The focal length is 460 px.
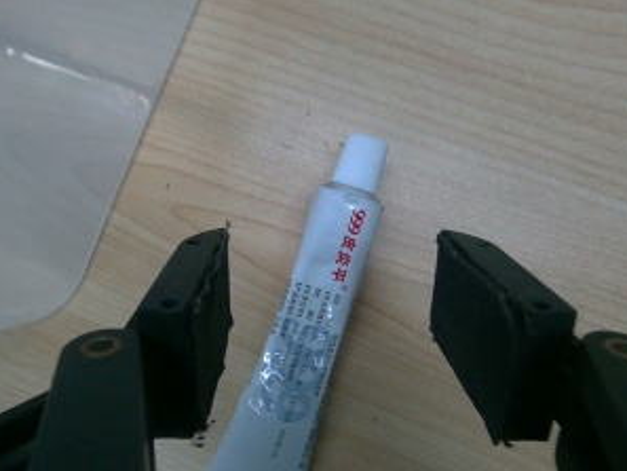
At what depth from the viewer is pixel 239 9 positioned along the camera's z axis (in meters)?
0.16

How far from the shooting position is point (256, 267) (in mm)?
158

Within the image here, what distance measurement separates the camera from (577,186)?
0.15 m

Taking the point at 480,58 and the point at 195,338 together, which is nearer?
the point at 195,338

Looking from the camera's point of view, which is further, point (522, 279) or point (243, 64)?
point (243, 64)

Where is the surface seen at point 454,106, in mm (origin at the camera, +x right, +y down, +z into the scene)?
(47, -43, 156)

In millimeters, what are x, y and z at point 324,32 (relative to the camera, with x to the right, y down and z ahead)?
(4, -70, 159)

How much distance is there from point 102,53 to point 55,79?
0.02 m

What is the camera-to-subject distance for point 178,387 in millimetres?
73

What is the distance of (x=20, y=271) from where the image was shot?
0.16 m

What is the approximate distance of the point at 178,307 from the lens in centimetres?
7.1

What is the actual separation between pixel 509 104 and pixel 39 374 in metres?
0.19

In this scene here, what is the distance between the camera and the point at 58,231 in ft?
0.53

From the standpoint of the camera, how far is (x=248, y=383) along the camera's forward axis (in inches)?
5.65

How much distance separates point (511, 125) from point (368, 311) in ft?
0.26

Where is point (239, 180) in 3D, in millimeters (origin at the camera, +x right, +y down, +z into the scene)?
(-26, -19, 159)

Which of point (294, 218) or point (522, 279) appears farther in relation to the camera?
point (294, 218)

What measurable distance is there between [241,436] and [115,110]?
0.12 meters

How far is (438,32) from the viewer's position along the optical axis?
0.516 ft

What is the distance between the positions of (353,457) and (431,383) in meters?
0.04

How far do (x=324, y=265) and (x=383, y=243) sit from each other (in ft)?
0.09
